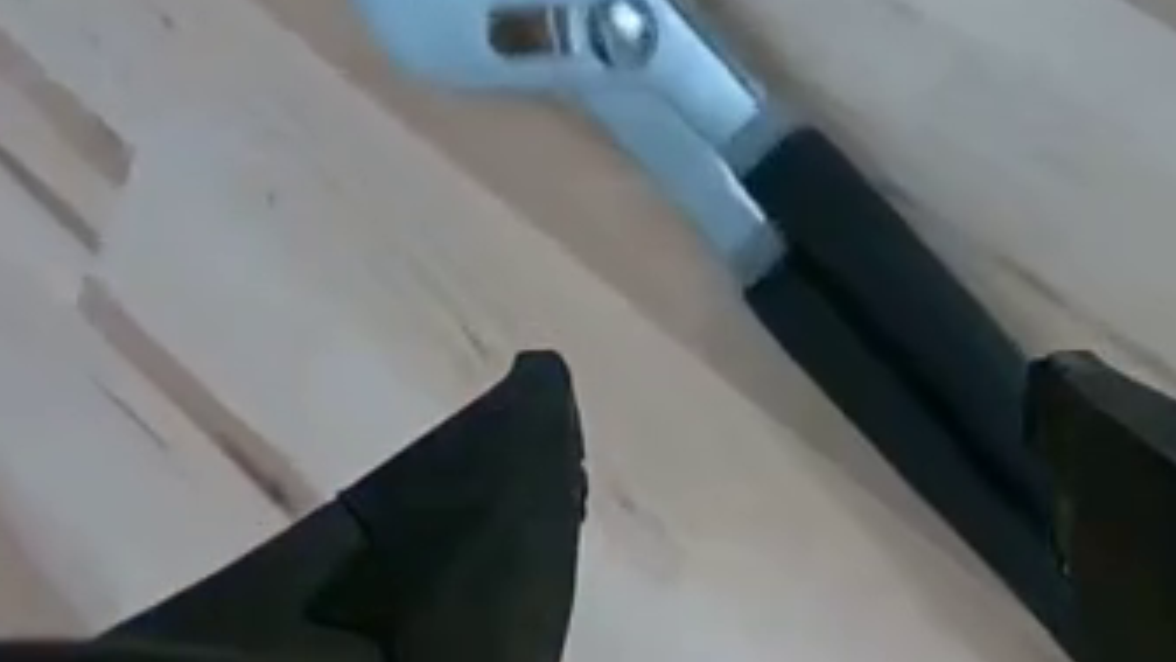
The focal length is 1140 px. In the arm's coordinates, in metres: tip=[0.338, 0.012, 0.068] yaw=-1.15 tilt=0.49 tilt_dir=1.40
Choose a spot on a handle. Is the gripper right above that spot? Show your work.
Handle: pixel (887, 334)
Going straight down, the gripper lands at: (955, 288)
Error right in the image ≈ -0.010 m
Error up in the image ≈ -0.008 m
Image right, in the arm's axes = (cos(yaw), sin(yaw)) = (cos(-1.15), sin(-1.15)) = (0.408, -0.913)
Image up, in the arm's axes = (-sin(yaw), cos(yaw)) = (0.913, 0.408)
Move = error right * image right + error up * image up = -0.010 * (0.408, -0.913) + (-0.008) * (0.913, 0.408) = (-0.011, 0.006) m
Target = tip + move = (0.338, 0.012) + (-0.011, 0.006) = (0.327, 0.018) m
Distance to move = sqrt((-0.011)^2 + 0.006^2) = 0.013 m
Lined up (within 0.02 m)? 0.013 < 0.02, so yes
